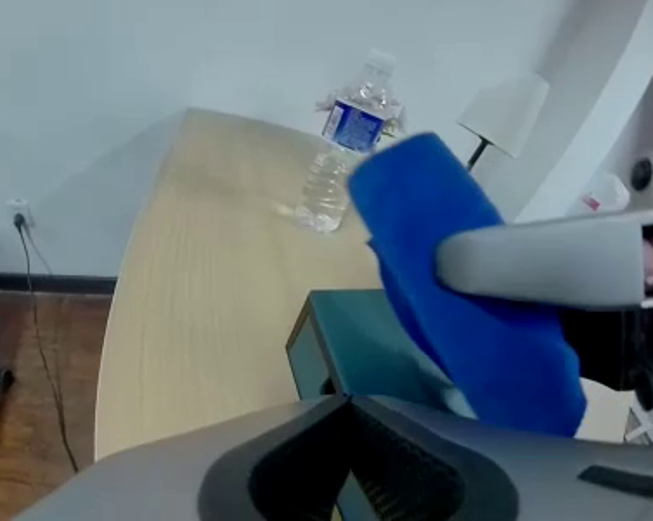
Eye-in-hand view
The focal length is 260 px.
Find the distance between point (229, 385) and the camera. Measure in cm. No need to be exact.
16 cm.
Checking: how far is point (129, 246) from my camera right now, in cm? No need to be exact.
22 cm.
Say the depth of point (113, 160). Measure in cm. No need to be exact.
61 cm.
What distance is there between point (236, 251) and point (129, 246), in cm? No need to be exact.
10 cm.
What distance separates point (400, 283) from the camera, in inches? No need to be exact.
4 in.
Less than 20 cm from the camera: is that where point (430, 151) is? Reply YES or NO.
YES.
